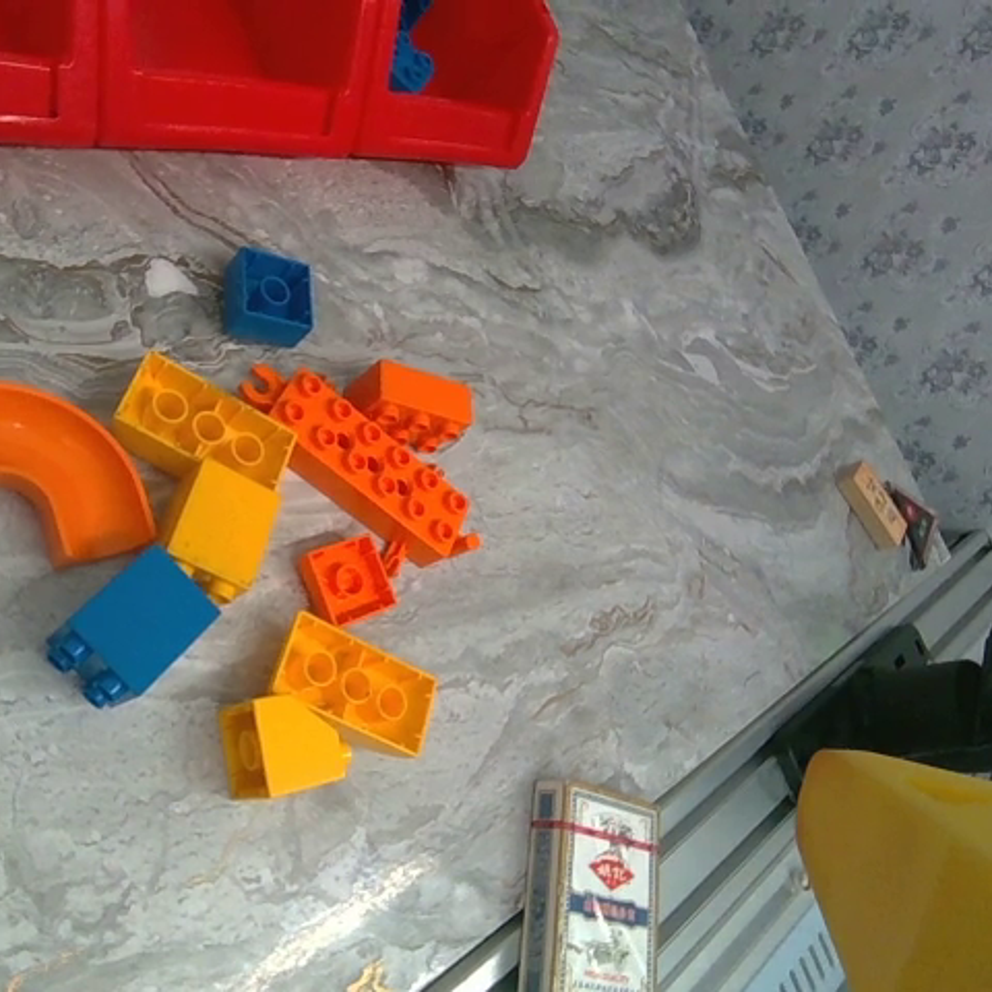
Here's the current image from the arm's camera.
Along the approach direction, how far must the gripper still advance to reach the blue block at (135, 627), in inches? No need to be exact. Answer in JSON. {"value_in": 5}
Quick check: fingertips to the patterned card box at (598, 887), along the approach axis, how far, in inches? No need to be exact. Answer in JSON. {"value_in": 6}
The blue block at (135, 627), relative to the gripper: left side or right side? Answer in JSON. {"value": "left"}
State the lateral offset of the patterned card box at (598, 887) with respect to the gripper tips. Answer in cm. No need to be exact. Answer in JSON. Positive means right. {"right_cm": 9}
